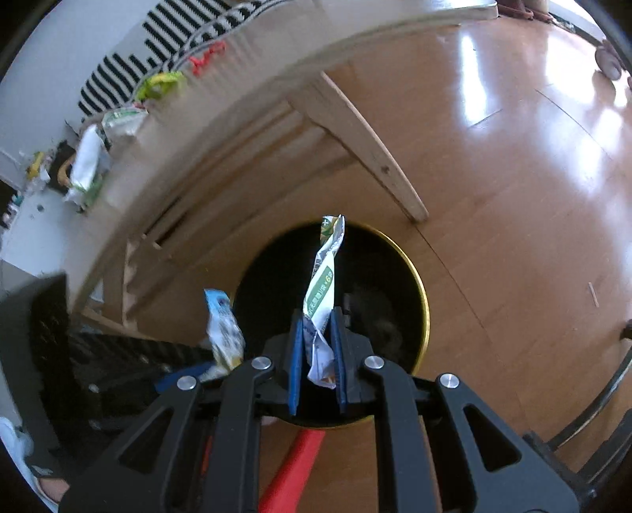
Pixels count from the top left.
Prompt: camera to the point at [254, 102] distance pls
Measure in centimetres. No need to be exact.
Response: 13

Prompt: Give me the range from the camera to the point at [407, 127]. Measure in centimetres. No need to be exact.
Response: 64

Prompt: Which has more distance from the camera: the point at [335, 356] or the point at [247, 394]?
Response: point at [335, 356]

Prompt: What is the direct line distance between the point at [254, 102] and the point at [407, 127], in centimetres? No need to be exact.
Response: 67

Prompt: Distance between the point at [247, 394] and the point at [355, 403] please
Measure in centimetres. No need to be exact.
Response: 3

